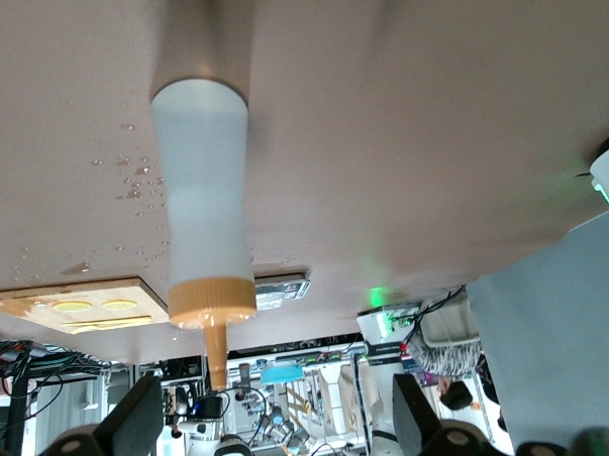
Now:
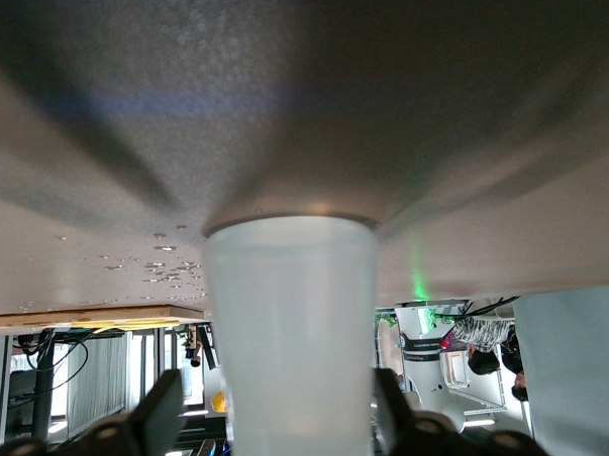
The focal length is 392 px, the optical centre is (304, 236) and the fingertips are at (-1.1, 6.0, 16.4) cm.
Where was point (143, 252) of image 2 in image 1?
[113, 134]
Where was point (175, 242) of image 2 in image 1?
[134, 116]
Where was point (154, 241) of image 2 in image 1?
[119, 114]
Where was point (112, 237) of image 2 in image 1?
[86, 99]
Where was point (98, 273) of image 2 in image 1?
[79, 180]
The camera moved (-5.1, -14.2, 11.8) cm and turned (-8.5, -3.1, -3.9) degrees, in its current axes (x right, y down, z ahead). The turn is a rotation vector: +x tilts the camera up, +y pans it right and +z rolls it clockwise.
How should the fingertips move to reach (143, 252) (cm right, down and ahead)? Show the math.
Match in image 1: (113, 134)
Lens distortion: small
Corrected for the turn = (113, 134) rotated by (8.5, 3.1, 3.9) degrees = (139, 60)
Disparity in y = 60 - 252 = -192 px
Pixels from centre = 60 - 236 = -176 px
Depth = (focal length · move down - pixels from centre · move ahead) / disparity = (392 · (-14.2) - (-176) · 11.8) / (-192) = (-5566.4 - (-2076.8)) / (-192) = -3489.6 / (-192) = 18.2 cm
Right of the camera = (x - centre x) · depth / focal length = (143 - 304) · 18.2 / 392 = -7.5 cm
Down from the camera = (y - centre y) · depth / focal length = (252 - 236) · 18.2 / 392 = 0.7 cm
From the fingertips = (right, down, depth) - fingertips = (-7.5, 0.7, 18.2) - (-1.1, 6.0, 16.4) = (-6.4, -5.3, 1.8) cm
Would the fingertips close on that exact spot? no
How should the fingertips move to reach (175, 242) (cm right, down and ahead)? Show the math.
Match in image 1: (134, 116)
Lens distortion: small
Corrected for the turn = (134, 116) rotated by (8.5, 3.1, 3.9) degrees = (160, 41)
Disparity in y = 41 - 242 = -201 px
Pixels from centre = 41 - 236 = -195 px
Depth = (focal length · move down - pixels from centre · move ahead) / disparity = (392 · (-14.2) - (-195) · 11.8) / (-201) = (-5566.4 - (-2301)) / (-201) = -3265.4 / (-201) = 16.2 cm
Right of the camera = (x - centre x) · depth / focal length = (175 - 304) · 16.2 / 392 = -5.3 cm
Down from the camera = (y - centre y) · depth / focal length = (242 - 236) · 16.2 / 392 = 0.2 cm
From the fingertips = (right, down, depth) - fingertips = (-5.3, 0.2, 16.2) - (-1.1, 6.0, 16.4) = (-4.2, -5.8, -0.2) cm
Would the fingertips close on that exact spot? no
